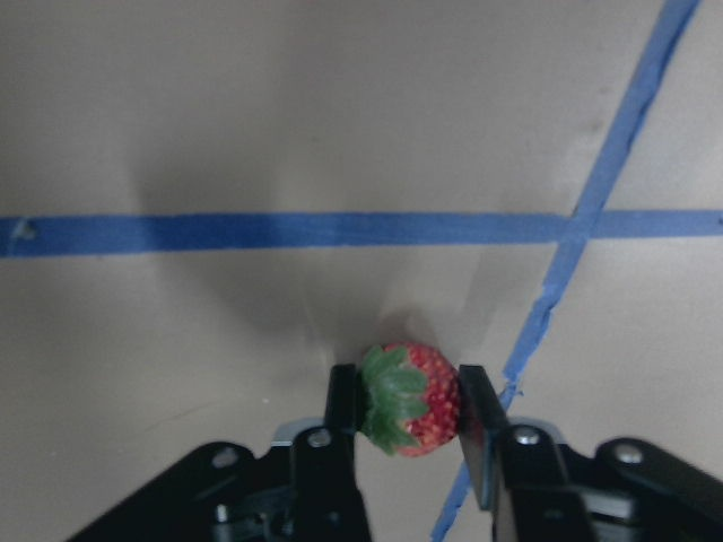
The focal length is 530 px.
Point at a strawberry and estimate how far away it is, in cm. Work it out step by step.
Pixel: (408, 377)
Edges: (409, 455), (411, 343)
Apparent span = sqrt((411 - 409)**2 + (455 - 343)**2) = 112 px
Real span ~ 3.0 cm
Distance from the camera = focal length * real span / apparent span = 530 * 3.0 / 112 = 14.2 cm
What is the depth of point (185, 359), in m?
0.137
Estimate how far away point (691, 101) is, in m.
0.134
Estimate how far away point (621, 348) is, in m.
0.195
